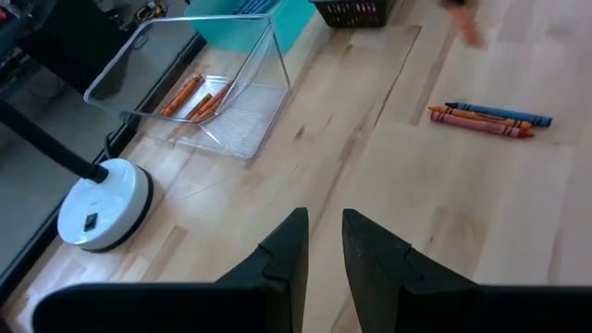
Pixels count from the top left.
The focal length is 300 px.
**How should the jaws travel relative to themselves to get to the orange crayon seen at (502, 120)? (Unit: cm)**
right: 18.6, up: 0.2, forward: 18.9

**For the fingertips, which is closer: the blue crayon seen at (539, 120) or the black basket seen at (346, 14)?**
blue crayon

